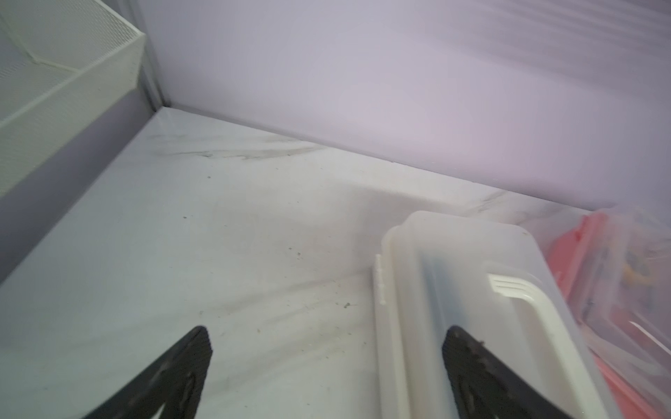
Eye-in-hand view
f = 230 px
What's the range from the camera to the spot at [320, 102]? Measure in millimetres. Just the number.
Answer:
428
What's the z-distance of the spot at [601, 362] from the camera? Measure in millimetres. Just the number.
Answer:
223
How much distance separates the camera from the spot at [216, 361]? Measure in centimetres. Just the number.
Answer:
24.2
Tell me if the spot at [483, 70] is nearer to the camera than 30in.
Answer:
yes
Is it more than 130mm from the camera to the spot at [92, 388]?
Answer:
yes
